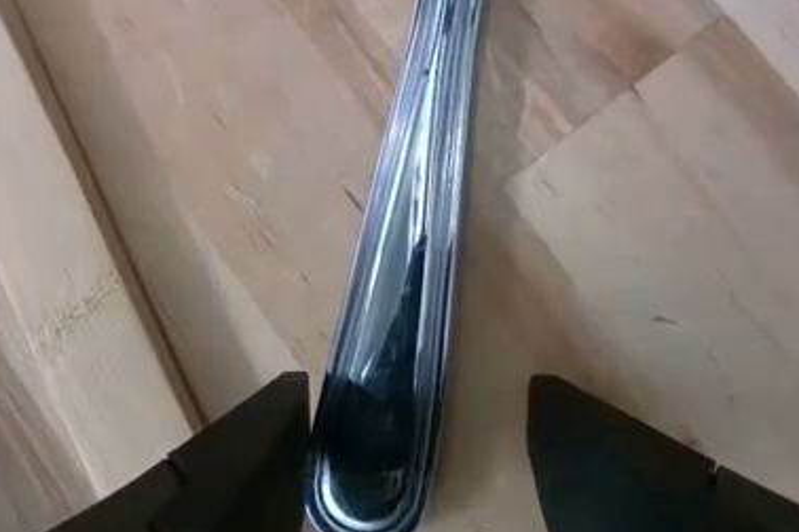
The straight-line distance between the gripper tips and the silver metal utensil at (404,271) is 3 centimetres.
